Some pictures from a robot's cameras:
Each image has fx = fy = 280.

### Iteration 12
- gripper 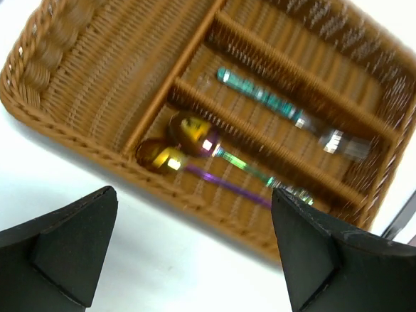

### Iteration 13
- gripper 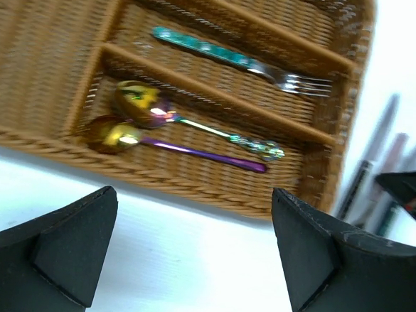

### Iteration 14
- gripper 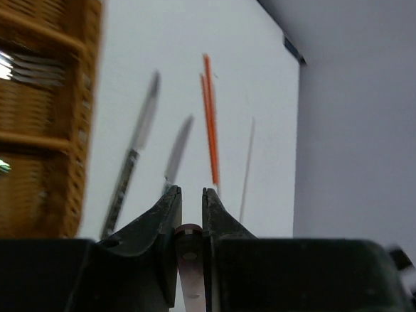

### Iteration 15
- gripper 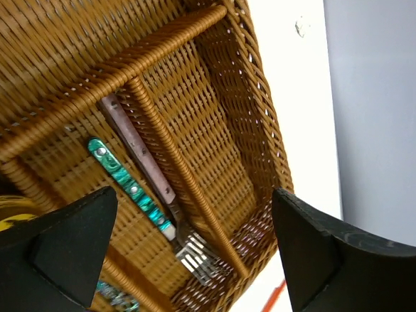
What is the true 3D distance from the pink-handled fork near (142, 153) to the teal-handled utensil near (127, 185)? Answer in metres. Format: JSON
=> {"estimate_m": 0.030}
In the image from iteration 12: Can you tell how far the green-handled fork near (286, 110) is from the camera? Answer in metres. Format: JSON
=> {"estimate_m": 0.351}
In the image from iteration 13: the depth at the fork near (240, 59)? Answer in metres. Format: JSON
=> {"estimate_m": 0.324}
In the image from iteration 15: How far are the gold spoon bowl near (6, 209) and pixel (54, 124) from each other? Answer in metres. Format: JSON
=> {"estimate_m": 0.065}
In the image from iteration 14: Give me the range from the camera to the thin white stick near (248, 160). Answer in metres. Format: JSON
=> {"estimate_m": 0.584}
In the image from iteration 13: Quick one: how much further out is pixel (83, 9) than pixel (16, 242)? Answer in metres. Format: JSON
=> {"estimate_m": 0.207}
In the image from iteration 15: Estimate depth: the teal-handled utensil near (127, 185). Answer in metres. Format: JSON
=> {"estimate_m": 0.235}
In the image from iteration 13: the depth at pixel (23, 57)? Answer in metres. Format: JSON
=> {"estimate_m": 0.261}
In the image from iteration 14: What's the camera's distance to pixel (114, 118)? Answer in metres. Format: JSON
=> {"estimate_m": 0.338}
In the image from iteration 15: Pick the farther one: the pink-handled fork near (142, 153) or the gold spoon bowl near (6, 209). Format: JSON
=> {"estimate": "pink-handled fork"}
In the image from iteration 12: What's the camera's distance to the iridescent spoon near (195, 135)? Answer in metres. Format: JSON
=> {"estimate_m": 0.292}
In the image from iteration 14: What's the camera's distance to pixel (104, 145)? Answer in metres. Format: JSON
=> {"estimate_m": 0.327}
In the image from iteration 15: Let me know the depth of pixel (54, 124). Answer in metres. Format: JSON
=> {"estimate_m": 0.145}
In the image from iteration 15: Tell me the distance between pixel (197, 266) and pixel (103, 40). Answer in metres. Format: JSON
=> {"estimate_m": 0.253}
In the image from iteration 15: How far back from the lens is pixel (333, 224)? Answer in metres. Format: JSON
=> {"estimate_m": 0.092}
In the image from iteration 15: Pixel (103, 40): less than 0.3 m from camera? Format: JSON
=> {"estimate": true}
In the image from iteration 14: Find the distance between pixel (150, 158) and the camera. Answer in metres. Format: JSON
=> {"estimate_m": 0.380}
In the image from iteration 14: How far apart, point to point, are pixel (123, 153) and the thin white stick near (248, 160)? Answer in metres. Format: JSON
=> {"estimate_m": 0.304}
